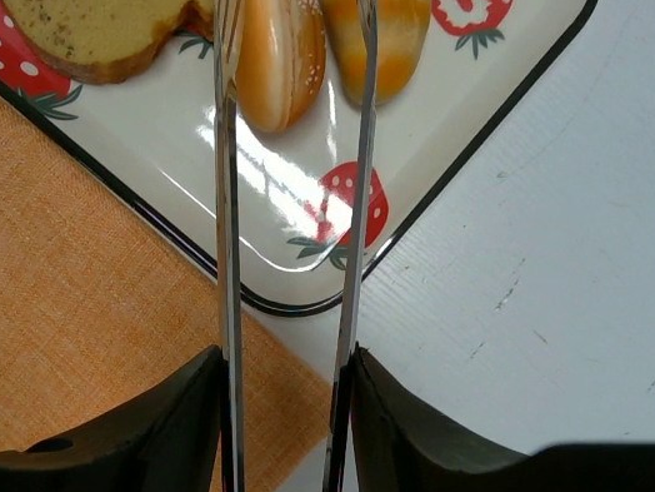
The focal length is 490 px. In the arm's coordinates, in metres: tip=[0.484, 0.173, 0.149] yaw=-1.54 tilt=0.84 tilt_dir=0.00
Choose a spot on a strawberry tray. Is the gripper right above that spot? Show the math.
Strawberry tray: pixel (283, 308)
Spot straight below the gripper: (289, 322)
Gap right in the picture ≈ -0.004 m
Gap up in the picture ≈ 0.008 m
Picture right, in the arm's axes = (cos(yaw), sin(yaw)) = (cos(-1.54), sin(-1.54)) = (0.031, -1.000)
Picture up, in the arm's axes = (-sin(yaw), cos(yaw)) = (1.000, 0.031)
Move = gap right × picture right + gap up × picture up = -0.004 × (0.031, -1.000) + 0.008 × (1.000, 0.031) = (0.008, 0.004) m
Target = tip + move = (0.484, 0.173) + (0.008, 0.004) = (0.492, 0.177) m
Distance to move = √(0.008² + 0.004²) = 0.009 m
Lined up (within 0.02 m)? 0.009 < 0.02, so yes
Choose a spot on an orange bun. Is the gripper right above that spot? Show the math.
Orange bun: pixel (289, 51)
Spot straight below the gripper: (289, 322)
Gap right in the picture ≈ 0.000 m
Gap up in the picture ≈ 0.127 m
Picture right, in the arm's axes = (cos(yaw), sin(yaw)) = (cos(-1.54), sin(-1.54)) = (0.031, -1.000)
Picture up, in the arm's axes = (-sin(yaw), cos(yaw)) = (1.000, 0.031)
Move = gap right × picture right + gap up × picture up = 0.000 × (0.031, -1.000) + 0.127 × (1.000, 0.031) = (0.127, 0.004) m
Target = tip + move = (0.484, 0.173) + (0.127, 0.004) = (0.611, 0.177) m
Distance to move = √(0.127² + 0.004²) = 0.127 m
Lined up (within 0.02 m)? 0.127 ≥ 0.02, so no
